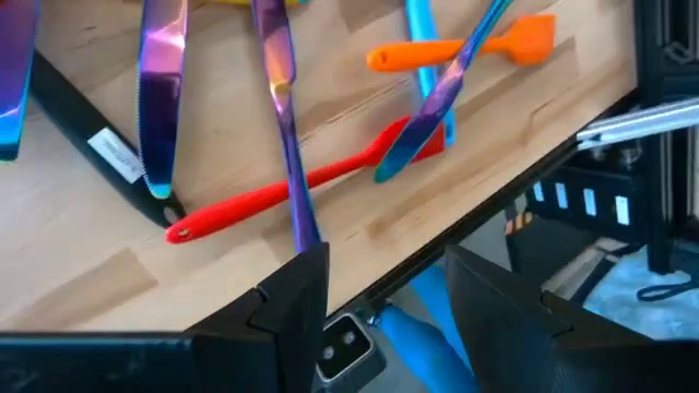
Has the spot at pixel (674, 169) got more than 62 centimetres of space between it and the camera? True or false? Answer: False
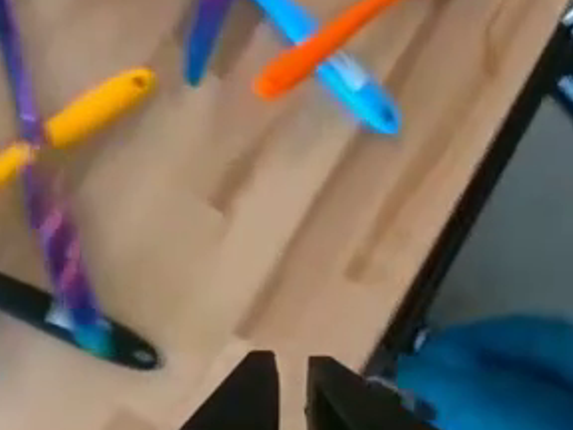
Has the spot at pixel (572, 225) got more than 300 centimetres of space between it and the camera? True or false? Answer: False
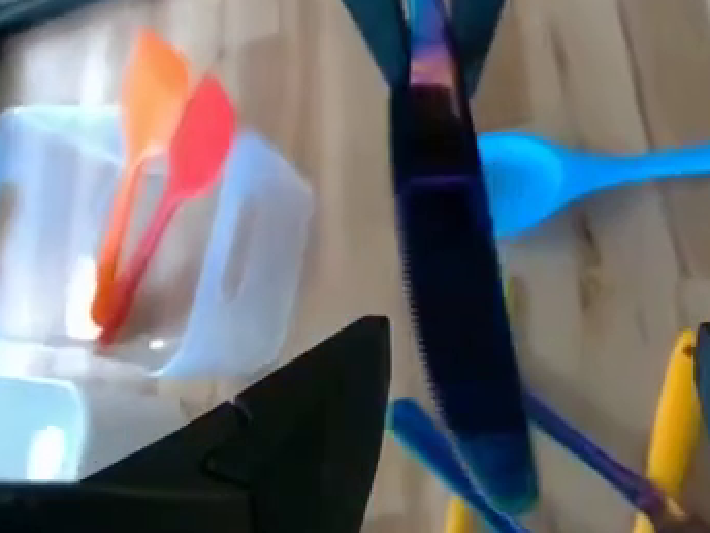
Has the spot at pixel (149, 341) got more than 68 centimetres of space between it and the camera? True or false? Answer: False
